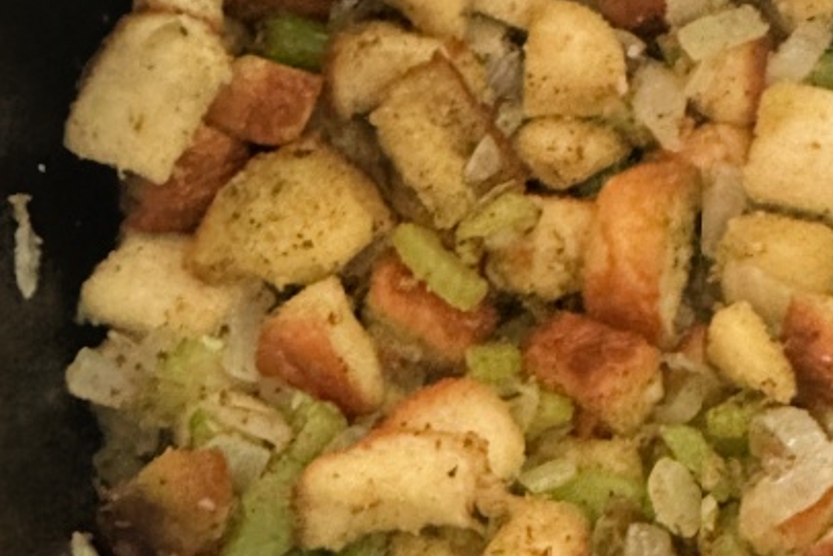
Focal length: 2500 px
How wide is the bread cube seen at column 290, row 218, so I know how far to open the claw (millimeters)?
17 millimeters.
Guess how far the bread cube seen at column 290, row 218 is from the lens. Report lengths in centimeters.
31.9 centimeters.
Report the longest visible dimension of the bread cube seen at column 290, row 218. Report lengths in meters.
0.025 meters.
